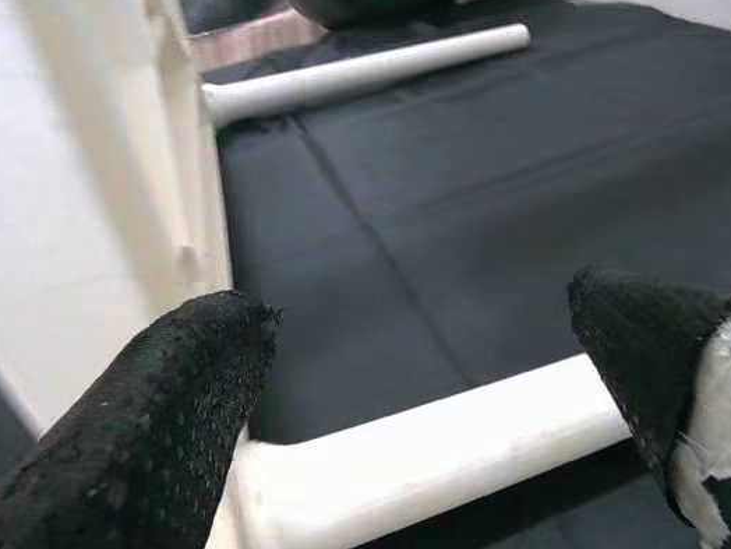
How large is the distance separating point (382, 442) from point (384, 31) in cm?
79.2

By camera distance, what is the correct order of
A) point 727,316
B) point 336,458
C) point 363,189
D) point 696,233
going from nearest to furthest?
point 727,316 → point 336,458 → point 696,233 → point 363,189

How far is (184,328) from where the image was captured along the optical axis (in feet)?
0.260

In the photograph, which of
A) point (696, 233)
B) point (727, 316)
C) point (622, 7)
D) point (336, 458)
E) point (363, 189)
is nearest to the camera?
point (727, 316)

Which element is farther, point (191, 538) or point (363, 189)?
point (363, 189)

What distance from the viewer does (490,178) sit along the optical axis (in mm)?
454

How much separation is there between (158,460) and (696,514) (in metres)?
0.066

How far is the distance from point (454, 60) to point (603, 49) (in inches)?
6.90

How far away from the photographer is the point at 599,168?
0.433m

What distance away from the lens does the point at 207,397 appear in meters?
0.078

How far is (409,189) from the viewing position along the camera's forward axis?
464 millimetres

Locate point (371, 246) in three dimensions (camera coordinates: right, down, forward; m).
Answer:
(0.005, -0.020, 0.406)

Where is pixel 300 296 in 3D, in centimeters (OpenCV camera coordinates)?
(-4.2, 1.4, 37.3)

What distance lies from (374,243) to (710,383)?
34.5 cm

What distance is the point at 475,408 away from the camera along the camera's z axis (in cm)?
21.9

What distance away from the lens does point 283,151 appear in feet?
1.881

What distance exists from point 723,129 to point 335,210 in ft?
1.056

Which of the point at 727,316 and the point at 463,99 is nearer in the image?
the point at 727,316

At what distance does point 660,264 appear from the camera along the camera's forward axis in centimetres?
32.6

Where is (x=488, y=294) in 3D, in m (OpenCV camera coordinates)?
(0.073, 0.012, 0.337)

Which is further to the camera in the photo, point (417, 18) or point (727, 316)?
point (417, 18)

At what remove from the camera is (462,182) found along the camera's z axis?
0.456 meters

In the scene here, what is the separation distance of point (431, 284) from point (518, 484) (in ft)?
0.493
